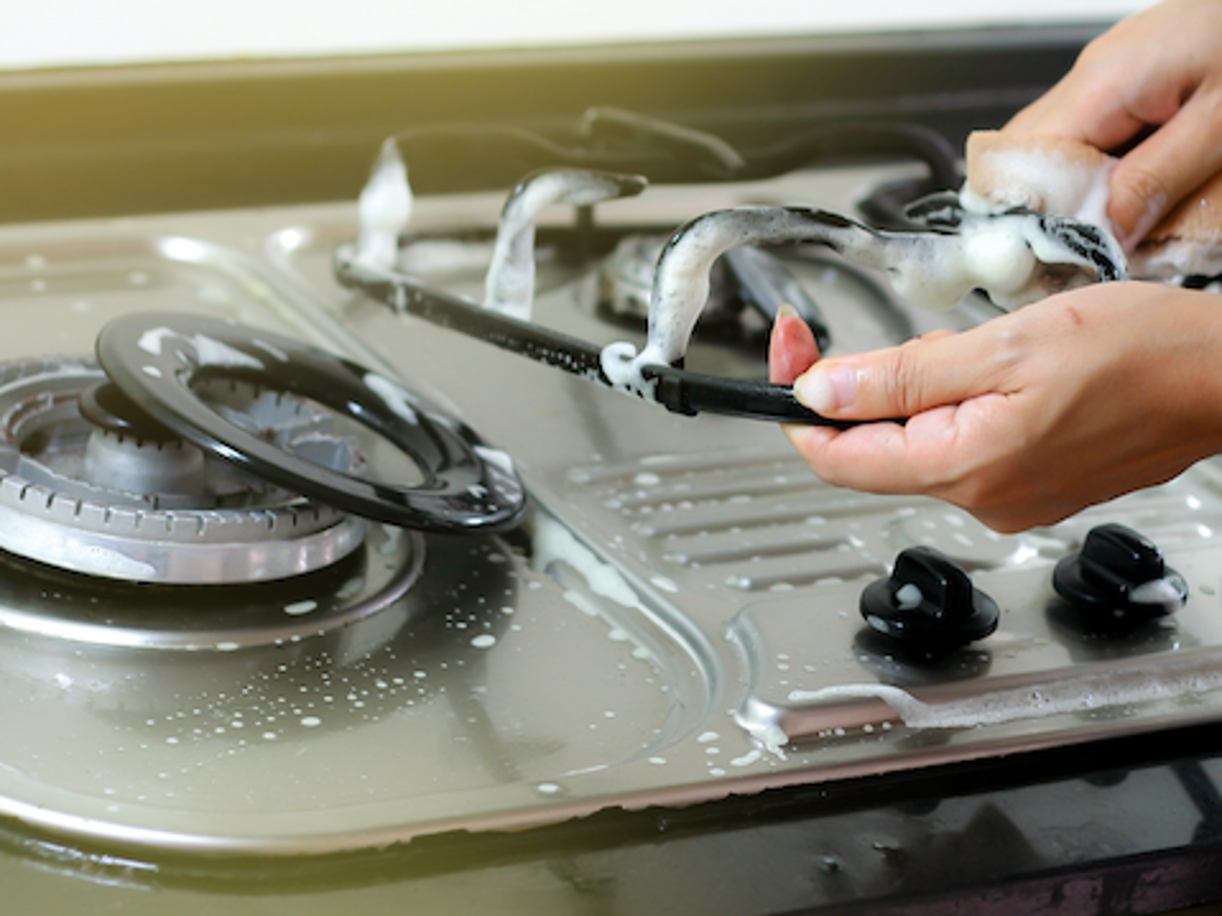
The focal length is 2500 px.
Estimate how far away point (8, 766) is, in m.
0.627
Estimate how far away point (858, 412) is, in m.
0.654
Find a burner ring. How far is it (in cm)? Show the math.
Location: (320, 381)
Edges: (100, 335), (524, 509)
Size in pixels = √((524 - 100)² + (509 - 335)²) = 458 px
Physical size ≈ 13.5 cm
Depth = focal length · physical size / size in pixels = 2500 · 13.5 / 458 = 73.7 cm
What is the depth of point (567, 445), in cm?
81.6
